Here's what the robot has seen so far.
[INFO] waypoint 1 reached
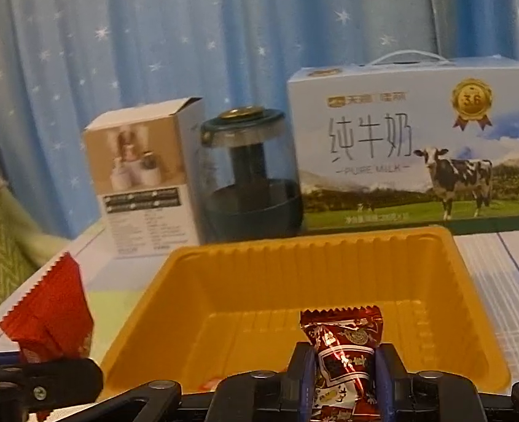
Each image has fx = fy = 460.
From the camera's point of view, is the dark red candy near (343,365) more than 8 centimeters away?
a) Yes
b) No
a)
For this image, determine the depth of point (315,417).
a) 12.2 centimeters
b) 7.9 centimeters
a)
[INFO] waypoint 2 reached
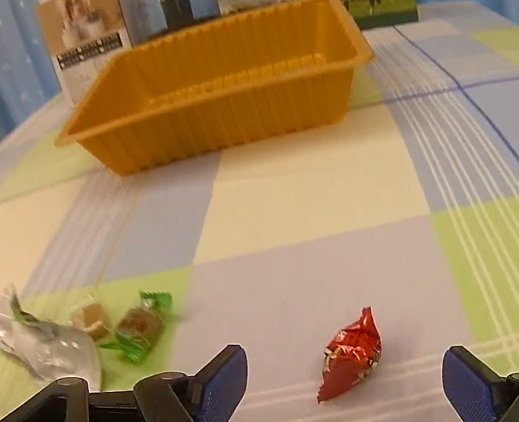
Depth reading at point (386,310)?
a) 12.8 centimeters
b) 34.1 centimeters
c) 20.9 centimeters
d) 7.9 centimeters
c)
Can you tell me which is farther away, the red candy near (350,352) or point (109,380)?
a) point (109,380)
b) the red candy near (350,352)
a)
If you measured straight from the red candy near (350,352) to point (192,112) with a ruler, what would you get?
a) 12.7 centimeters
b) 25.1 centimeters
b)
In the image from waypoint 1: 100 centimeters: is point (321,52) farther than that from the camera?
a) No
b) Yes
a)
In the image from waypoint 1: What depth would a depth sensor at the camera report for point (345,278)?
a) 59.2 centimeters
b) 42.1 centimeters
b)
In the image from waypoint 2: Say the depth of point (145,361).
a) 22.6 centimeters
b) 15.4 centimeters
a)
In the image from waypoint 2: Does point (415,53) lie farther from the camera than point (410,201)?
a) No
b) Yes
b)
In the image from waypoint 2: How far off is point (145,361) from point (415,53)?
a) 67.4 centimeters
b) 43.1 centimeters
b)
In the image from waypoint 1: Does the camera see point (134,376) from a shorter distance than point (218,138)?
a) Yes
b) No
a)
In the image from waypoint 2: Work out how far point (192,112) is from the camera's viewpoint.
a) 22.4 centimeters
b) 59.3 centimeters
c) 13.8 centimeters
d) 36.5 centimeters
d)
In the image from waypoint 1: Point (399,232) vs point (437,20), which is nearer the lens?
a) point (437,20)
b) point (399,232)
b)
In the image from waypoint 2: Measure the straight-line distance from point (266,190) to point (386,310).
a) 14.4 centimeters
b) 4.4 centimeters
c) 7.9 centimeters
a)
